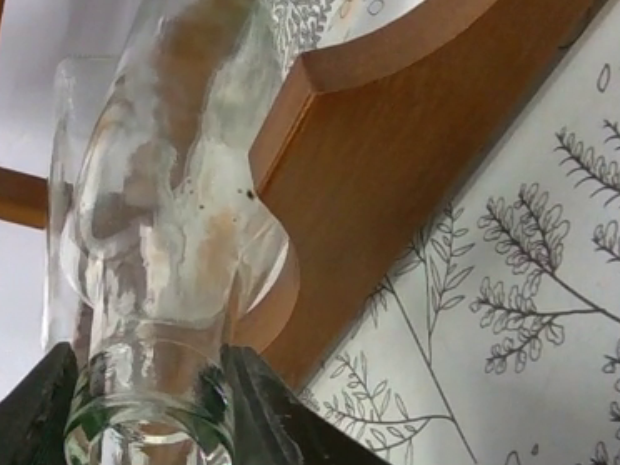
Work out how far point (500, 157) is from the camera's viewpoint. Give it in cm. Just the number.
15.1
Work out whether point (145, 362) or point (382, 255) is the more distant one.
point (382, 255)
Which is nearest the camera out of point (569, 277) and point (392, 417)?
point (569, 277)
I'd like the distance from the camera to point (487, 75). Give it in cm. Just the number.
14.0
